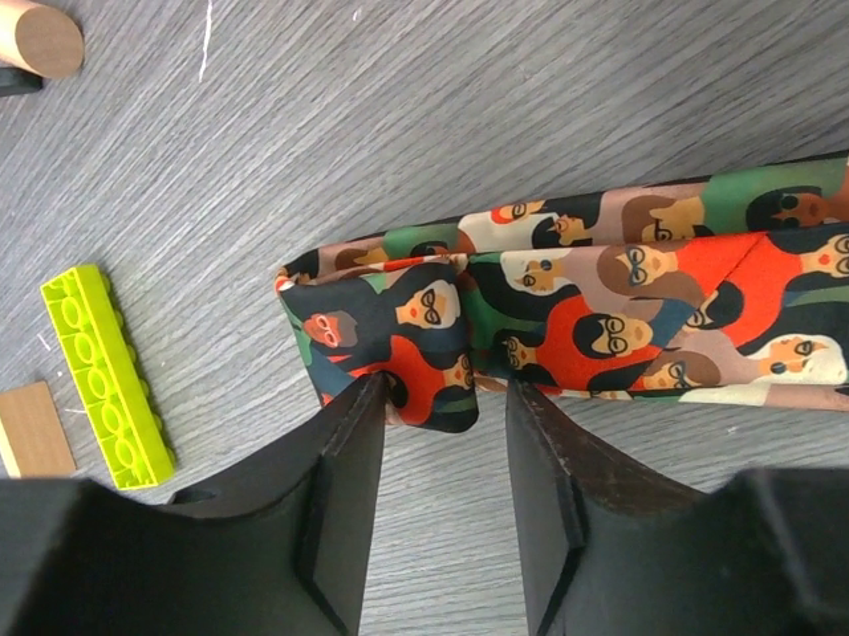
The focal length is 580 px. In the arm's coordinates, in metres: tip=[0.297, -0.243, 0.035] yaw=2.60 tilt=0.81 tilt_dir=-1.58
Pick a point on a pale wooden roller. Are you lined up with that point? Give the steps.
Pale wooden roller: pixel (16, 29)
Spot straight below the gripper: (440, 389)
Gap right in the picture ~ -0.164 m
Gap up in the picture ~ 0.107 m
Picture right, in the arm's axes = (cos(yaw), sin(yaw)) = (cos(2.60), sin(2.60)) = (-0.857, 0.516)
Picture up, in the arm's axes = (-sin(yaw), cos(yaw)) = (-0.516, -0.857)
Move = gap right * picture right + gap up * picture up = -0.164 * (-0.857, 0.516) + 0.107 * (-0.516, -0.857) = (0.085, -0.176) m
Target = tip + move = (0.297, -0.243) + (0.085, -0.176) = (0.382, -0.419) m
Distance to move = sqrt(0.085**2 + (-0.176)**2) = 0.195 m
Lined up (within 0.02 m)? 0.195 >= 0.02, so no
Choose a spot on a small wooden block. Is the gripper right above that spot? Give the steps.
Small wooden block: pixel (20, 410)
Spot straight below the gripper: (440, 389)
Gap right in the picture ~ -0.242 m
Gap up in the picture ~ -0.051 m
Picture right, in the arm's axes = (cos(yaw), sin(yaw)) = (cos(2.60), sin(2.60)) = (-0.857, 0.516)
Picture up, in the arm's axes = (-sin(yaw), cos(yaw)) = (-0.516, -0.857)
Move = gap right * picture right + gap up * picture up = -0.242 * (-0.857, 0.516) + (-0.051) * (-0.516, -0.857) = (0.234, -0.081) m
Target = tip + move = (0.297, -0.243) + (0.234, -0.081) = (0.531, -0.324) m
Distance to move = sqrt(0.234**2 + (-0.081)**2) = 0.248 m
Lined up (within 0.02 m)? 0.248 >= 0.02, so no
